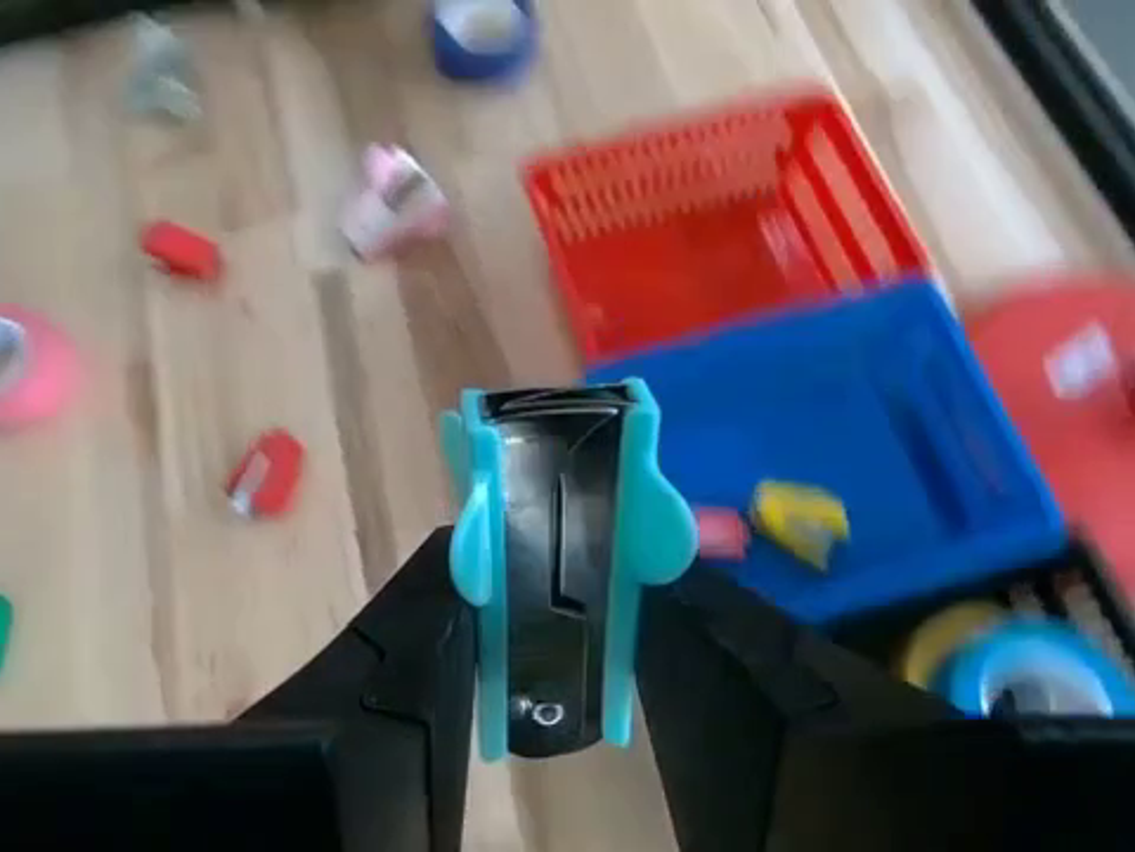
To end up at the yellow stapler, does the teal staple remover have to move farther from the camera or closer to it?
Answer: farther
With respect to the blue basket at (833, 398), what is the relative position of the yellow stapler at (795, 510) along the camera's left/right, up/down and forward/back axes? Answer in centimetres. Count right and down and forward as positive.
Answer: (-3.1, 4.8, -3.3)
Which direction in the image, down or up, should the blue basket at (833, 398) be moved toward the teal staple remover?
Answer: down
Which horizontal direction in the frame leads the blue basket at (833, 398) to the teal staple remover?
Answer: left
